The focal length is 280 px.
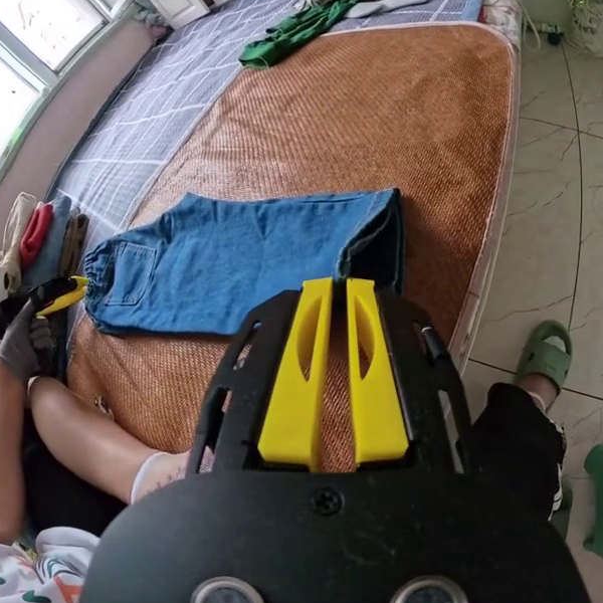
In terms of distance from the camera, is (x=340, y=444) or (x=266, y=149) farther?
(x=266, y=149)

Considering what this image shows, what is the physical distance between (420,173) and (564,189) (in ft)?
3.168

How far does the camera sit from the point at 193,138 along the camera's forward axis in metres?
0.703

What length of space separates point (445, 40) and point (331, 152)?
0.425 m

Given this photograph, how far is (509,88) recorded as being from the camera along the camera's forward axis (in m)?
0.326

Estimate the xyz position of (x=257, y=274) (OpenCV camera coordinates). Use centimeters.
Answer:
(-6.4, -3.8, 41.0)

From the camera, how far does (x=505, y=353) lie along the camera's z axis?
0.744 m

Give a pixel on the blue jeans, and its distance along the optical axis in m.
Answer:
[236, 259], 0.438 m

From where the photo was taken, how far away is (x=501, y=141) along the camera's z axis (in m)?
0.311

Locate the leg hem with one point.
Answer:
(376, 229)

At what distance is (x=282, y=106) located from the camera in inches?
21.94

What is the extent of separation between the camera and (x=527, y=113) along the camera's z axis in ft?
2.787

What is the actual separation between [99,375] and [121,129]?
4.399 feet

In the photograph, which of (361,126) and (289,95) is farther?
(289,95)

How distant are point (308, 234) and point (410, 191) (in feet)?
0.509

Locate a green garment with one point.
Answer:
(295, 28)

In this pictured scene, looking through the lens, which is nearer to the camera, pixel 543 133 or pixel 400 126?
pixel 400 126

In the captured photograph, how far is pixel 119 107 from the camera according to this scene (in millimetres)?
1467

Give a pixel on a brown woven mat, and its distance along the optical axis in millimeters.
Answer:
(346, 109), 463 millimeters

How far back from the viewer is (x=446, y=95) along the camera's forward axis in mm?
370

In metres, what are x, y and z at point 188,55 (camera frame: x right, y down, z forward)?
(-0.682, -1.306, 1.142)
